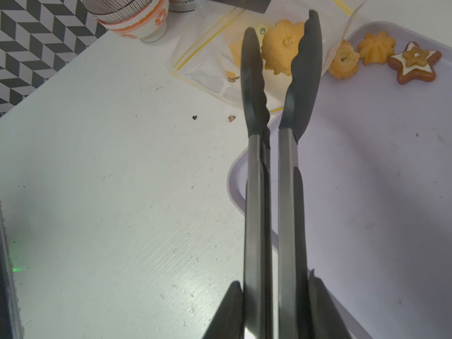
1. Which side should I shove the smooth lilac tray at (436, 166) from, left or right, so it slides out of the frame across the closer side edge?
left
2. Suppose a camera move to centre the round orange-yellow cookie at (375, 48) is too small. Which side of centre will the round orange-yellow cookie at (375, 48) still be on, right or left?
right
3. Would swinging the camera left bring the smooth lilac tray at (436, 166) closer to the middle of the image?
no
